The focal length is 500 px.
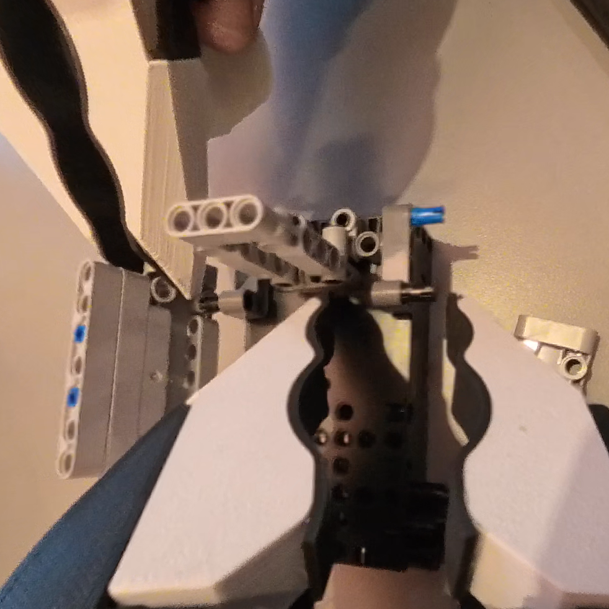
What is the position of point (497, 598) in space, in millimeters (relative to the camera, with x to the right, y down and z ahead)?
(27, 41, 62)

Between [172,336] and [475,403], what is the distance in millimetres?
94

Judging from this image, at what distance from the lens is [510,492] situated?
6.9 centimetres

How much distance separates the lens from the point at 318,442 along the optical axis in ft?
0.486

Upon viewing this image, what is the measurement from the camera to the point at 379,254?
0.468 feet

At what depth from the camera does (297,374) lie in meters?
0.102

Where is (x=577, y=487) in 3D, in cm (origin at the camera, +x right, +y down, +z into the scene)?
(4.2, 2.8, 6.8)

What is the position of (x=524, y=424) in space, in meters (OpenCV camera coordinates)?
(0.039, 0.021, 0.081)

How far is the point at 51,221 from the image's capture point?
0.263 m

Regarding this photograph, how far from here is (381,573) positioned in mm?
157

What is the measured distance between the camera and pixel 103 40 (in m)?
0.119

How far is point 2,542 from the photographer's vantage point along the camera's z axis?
240mm

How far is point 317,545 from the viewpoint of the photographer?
2.72 inches
